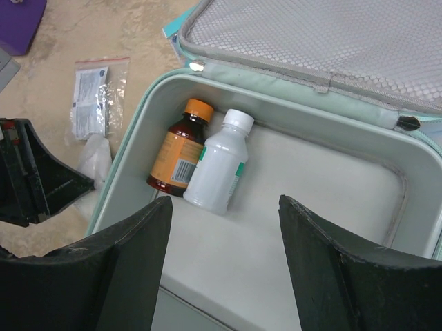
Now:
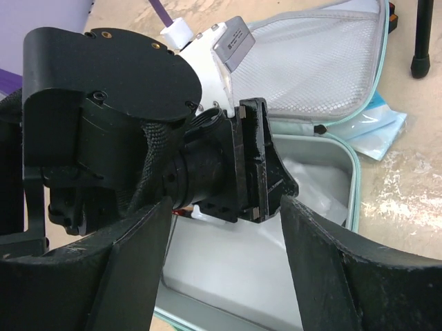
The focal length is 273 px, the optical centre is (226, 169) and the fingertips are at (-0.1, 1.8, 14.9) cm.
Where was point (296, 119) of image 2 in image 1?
[374, 99]
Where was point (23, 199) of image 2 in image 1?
out of view
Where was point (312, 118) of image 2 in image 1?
[402, 103]
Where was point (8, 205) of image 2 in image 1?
out of view
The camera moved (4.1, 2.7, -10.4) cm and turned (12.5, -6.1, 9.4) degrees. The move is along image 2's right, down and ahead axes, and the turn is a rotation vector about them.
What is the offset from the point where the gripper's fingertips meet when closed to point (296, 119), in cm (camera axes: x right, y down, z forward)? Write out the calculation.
Match in image 1: (374, 99)
Lens distortion: small
With the camera's turn undone = (374, 99) rotated by (-12.5, 6.1, -9.4) degrees = (397, 132)
Parallax in x = 397 - 296 = 101 px
Pixels from centre = 397 - 226 = 171 px
Depth = (focal length * move right - pixels from centre * move ahead) / parallax = (273 * 4.1 - 171 * (-10.4)) / 101 = (1119.3 - (-1778.4)) / 101 = 2897.7 / 101 = 28.7 cm
Right of the camera = (x - centre x) * depth / focal length = (296 - 226) * 28.7 / 273 = 7.4 cm
Down from the camera = (y - centre y) * depth / focal length = (119 - 169) * 28.7 / 273 = -5.3 cm
Offset = (right, down, depth) - fingertips = (7.4, -5.3, 28.7) - (-0.1, 1.8, 14.9) = (7.5, -7.1, 13.8) cm
Between the fingers? no
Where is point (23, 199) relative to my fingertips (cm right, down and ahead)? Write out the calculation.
Match in image 1: out of view, so can't triangulate
Depth: about 14.1 cm
Right of the camera: about -10.7 cm
Down from the camera: about 1.6 cm
Offset = (right, down, depth) - fingertips = (-10.7, 1.6, 14.1) - (-0.1, 1.8, 14.9) = (-10.6, -0.2, -0.8) cm
Between the fingers? no
